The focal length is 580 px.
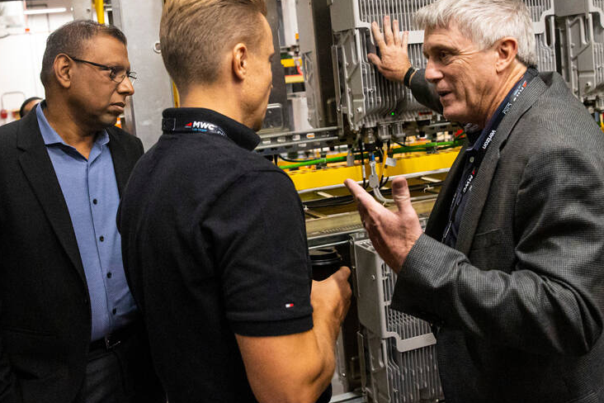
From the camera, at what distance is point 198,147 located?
38.6 inches

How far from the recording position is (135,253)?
1.07 metres

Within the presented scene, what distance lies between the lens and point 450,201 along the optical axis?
1525 mm

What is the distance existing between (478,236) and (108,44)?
112 cm

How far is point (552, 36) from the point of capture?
7.68ft

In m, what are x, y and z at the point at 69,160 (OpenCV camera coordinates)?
(-0.68, -0.12, 1.65)

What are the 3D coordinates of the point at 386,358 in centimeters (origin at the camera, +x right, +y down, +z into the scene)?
(31, 57, 220)

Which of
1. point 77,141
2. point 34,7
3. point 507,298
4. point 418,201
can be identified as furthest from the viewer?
point 34,7

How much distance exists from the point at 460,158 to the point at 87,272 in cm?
107

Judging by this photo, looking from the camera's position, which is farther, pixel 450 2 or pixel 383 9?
pixel 383 9

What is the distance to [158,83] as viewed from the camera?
1858 millimetres

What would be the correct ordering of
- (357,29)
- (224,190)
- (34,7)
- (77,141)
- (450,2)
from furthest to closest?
(34,7), (357,29), (77,141), (450,2), (224,190)

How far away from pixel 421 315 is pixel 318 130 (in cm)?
109

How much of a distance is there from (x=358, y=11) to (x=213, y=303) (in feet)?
4.48

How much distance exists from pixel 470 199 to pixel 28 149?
118 centimetres

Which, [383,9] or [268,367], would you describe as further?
[383,9]

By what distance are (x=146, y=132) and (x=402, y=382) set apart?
131 centimetres

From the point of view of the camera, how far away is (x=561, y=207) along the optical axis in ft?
3.77

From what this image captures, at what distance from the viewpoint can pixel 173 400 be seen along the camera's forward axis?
1.14m

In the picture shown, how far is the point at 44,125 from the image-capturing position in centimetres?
163

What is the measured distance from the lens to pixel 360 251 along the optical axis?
7.34 feet

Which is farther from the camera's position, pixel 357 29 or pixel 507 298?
pixel 357 29

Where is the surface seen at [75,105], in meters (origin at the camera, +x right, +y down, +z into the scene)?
(-0.66, -0.28, 1.61)
